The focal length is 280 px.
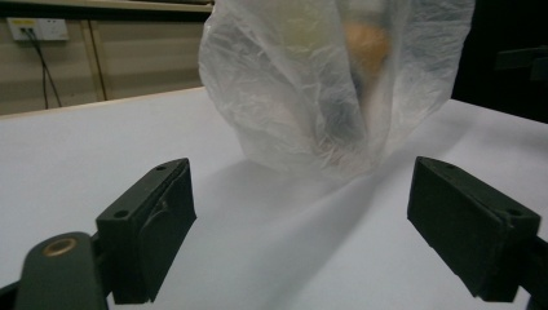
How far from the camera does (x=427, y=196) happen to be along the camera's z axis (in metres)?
0.088

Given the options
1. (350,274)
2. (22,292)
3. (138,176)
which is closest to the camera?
(22,292)

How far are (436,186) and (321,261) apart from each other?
0.389 feet

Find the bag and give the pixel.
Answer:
[323,83]

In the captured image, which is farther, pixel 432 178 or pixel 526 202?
pixel 526 202

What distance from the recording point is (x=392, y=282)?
17.3cm

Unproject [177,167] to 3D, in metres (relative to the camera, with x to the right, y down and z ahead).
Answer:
(-0.031, 0.004, 0.091)

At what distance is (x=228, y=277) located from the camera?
0.168m

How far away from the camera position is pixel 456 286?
0.175 meters

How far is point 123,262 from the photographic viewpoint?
0.066 m

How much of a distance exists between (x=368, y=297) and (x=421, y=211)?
9.8 cm

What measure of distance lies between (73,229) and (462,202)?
23.0 centimetres

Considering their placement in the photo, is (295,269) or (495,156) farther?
(495,156)

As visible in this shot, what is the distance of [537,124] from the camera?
1.438ft

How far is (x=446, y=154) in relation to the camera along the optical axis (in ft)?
1.076

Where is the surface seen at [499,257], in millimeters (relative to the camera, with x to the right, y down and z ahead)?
(52, 24, 63)

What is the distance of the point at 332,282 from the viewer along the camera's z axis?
6.70 inches

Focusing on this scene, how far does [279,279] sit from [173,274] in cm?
6.4
